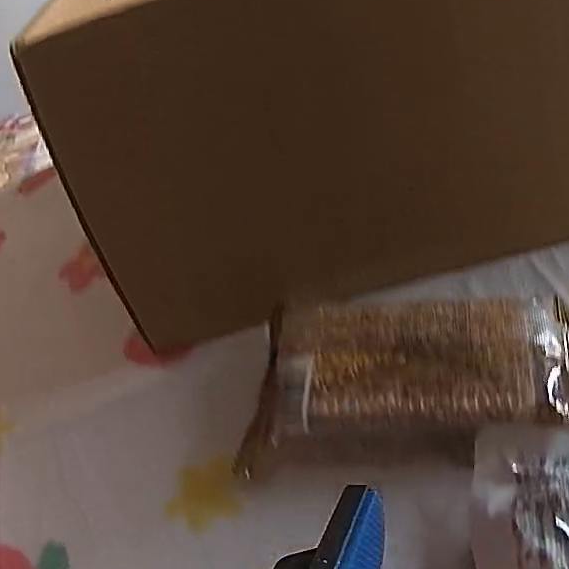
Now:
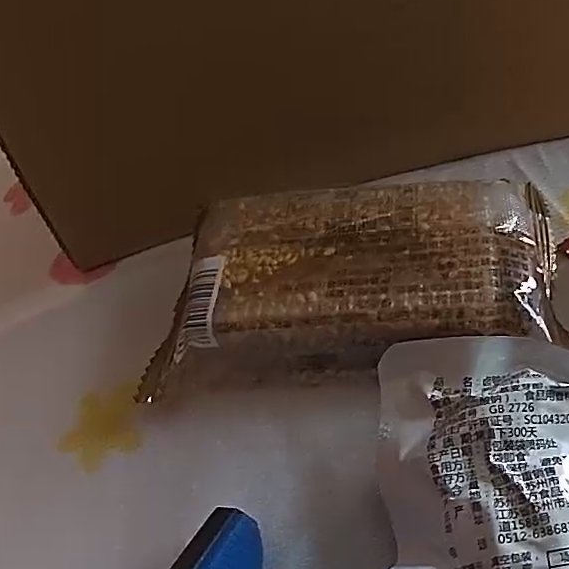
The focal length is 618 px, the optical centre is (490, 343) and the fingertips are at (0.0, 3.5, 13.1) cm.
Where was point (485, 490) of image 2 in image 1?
[550, 542]
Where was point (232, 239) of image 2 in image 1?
[316, 342]
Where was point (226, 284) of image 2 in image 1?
[316, 382]
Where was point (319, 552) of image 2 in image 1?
out of view
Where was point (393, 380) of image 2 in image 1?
[486, 456]
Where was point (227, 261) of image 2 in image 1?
[314, 362]
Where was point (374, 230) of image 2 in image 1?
[436, 342]
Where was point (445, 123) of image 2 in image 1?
[477, 231]
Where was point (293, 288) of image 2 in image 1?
[373, 388]
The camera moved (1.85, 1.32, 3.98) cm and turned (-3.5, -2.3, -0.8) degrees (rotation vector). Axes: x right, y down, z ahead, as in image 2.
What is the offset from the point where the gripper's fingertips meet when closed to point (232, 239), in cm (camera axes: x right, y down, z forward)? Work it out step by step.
In image 1: (316, 342)
Lens distortion: too large to triangulate
Depth ~ 14.1 cm
Right of the camera ~ -6.3 cm
Down from the camera ~ -2.6 cm
Offset = (right, down, depth) - fingertips = (-6.3, -2.6, 14.1) - (0.0, 3.5, 13.1) = (-6.3, -6.1, 1.0) cm
Between the fingers? no
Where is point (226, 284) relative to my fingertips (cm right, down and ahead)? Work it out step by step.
In image 1: (316, 382)
Lens distortion: too large to triangulate
Depth ~ 13.3 cm
Right of the camera ~ -6.1 cm
Down from the camera ~ -1.4 cm
Offset = (right, down, depth) - fingertips = (-6.1, -1.4, 13.3) - (0.0, 3.5, 13.1) = (-6.1, -4.9, 0.2) cm
Between the fingers? no
